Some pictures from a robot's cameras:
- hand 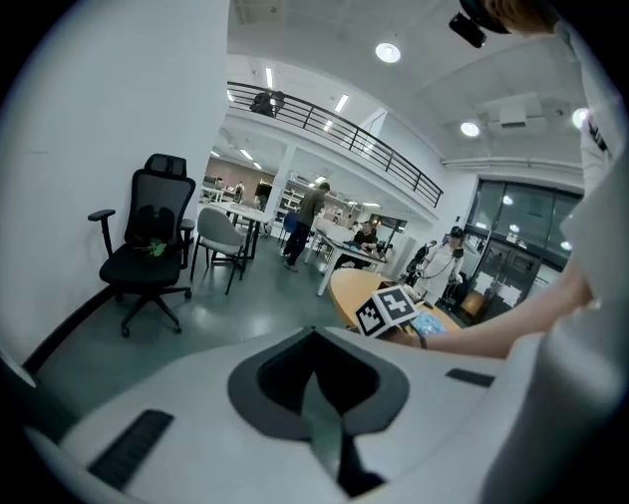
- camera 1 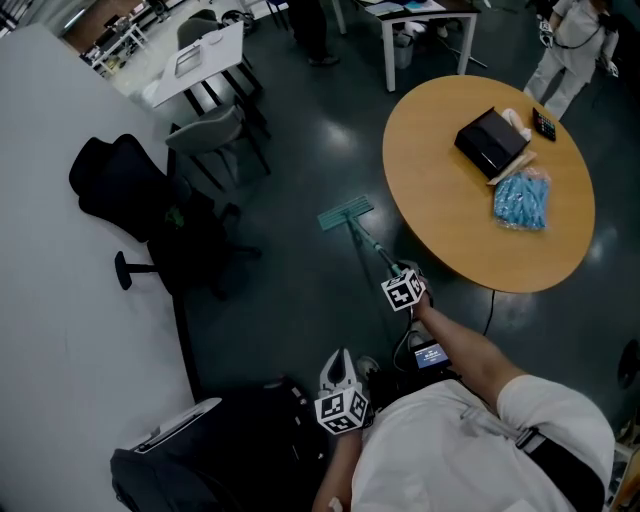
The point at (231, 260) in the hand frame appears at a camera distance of 195 cm.
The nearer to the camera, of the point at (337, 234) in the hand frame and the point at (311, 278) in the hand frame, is the point at (337, 234) in the hand frame.
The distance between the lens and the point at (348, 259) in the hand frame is 328 cm.
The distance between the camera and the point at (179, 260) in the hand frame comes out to 82 cm.
